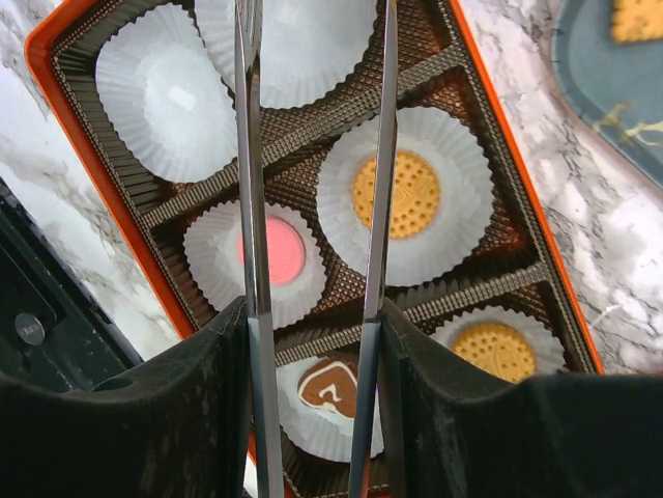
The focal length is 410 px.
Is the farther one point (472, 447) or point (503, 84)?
point (503, 84)

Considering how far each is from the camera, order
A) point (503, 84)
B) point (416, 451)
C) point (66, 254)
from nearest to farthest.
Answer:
point (416, 451) → point (503, 84) → point (66, 254)

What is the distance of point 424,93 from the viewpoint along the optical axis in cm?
19.8

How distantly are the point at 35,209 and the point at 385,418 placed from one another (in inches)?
12.85

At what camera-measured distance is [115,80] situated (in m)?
0.24

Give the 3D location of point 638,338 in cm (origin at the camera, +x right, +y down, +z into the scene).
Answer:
(17.2, 4.9, 22.7)

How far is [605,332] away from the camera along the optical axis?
0.23m

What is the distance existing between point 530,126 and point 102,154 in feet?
0.77

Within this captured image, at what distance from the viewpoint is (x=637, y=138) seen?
0.644 ft

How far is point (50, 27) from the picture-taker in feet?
0.66

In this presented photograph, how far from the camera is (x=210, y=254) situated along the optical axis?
0.26 meters

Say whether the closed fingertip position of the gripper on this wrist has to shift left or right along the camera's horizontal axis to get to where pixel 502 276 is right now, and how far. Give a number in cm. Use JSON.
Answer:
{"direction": "right", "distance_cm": 8.5}

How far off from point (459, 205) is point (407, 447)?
15.8cm

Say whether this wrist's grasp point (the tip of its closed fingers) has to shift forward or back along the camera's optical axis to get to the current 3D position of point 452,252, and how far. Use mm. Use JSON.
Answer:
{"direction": "forward", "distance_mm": 71}

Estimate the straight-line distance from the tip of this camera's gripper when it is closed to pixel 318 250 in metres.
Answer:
0.09

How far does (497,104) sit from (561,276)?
3.04 inches

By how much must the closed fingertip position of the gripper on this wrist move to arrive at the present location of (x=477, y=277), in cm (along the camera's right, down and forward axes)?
(7.6, -0.7, 5.2)

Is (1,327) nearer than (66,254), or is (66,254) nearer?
(66,254)

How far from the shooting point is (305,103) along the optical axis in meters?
0.22

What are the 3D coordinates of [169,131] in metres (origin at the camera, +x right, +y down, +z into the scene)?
(-0.104, -0.076, 0.254)

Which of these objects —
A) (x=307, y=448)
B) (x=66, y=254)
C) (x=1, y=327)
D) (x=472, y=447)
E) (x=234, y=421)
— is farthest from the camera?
(x=1, y=327)

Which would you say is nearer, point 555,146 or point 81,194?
point 555,146

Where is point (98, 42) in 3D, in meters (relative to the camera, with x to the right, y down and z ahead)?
(-0.130, -0.115, 0.221)

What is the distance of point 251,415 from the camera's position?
0.12 metres

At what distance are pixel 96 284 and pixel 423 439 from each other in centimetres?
32.3

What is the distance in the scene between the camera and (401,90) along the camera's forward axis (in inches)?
7.02

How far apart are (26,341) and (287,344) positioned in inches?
10.38
